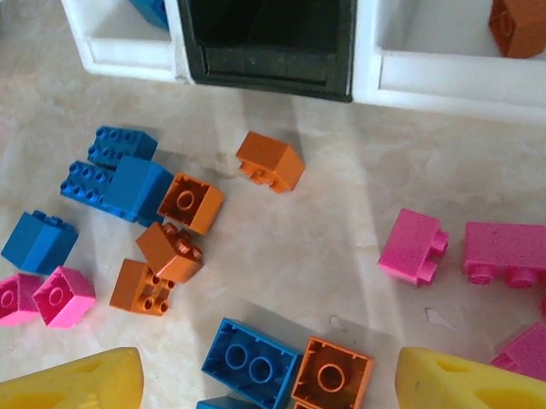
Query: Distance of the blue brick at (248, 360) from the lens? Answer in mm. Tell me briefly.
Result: Somewhere near 208 mm.
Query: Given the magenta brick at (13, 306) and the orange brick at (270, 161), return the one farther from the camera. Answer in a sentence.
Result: The magenta brick, it's more distant.
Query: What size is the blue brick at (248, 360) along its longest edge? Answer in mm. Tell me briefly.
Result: 49 mm, roughly.
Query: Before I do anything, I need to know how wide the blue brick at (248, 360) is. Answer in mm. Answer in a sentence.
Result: It's about 33 mm across.
